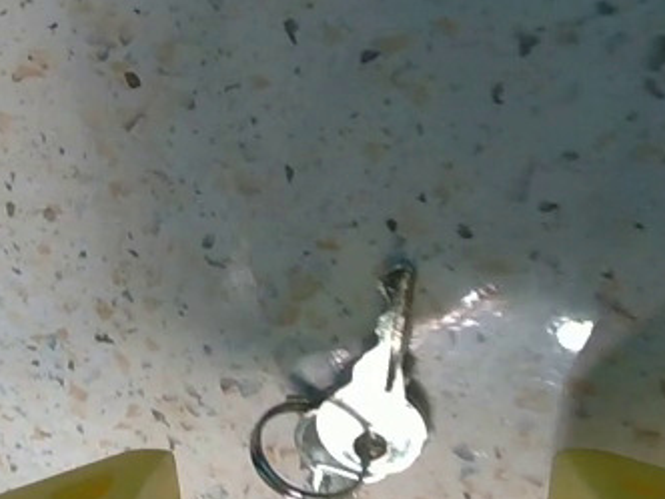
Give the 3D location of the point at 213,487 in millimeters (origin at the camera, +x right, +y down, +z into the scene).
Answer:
(-18, 36, 122)

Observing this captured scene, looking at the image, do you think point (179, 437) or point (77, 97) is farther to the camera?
point (179, 437)

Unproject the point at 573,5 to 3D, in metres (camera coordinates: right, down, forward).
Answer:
(0.023, -0.024, 0.073)

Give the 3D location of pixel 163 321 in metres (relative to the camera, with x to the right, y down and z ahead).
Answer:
(-0.023, 0.010, 0.110)

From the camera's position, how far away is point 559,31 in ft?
0.25

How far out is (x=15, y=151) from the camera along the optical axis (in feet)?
0.34

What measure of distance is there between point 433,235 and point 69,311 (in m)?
0.06

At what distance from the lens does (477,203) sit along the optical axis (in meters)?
0.09

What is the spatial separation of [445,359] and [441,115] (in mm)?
31

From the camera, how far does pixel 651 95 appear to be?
75mm

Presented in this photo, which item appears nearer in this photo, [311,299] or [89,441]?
[311,299]

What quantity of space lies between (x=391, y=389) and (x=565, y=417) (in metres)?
0.02

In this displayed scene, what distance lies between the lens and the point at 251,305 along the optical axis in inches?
4.07

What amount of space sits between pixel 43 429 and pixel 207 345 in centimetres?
3.9

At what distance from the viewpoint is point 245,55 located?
87 millimetres

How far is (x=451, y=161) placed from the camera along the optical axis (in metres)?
0.09

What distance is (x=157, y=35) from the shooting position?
3.54 inches

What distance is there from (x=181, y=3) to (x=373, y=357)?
49 millimetres

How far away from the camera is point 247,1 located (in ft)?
0.28

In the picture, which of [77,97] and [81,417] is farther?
[81,417]
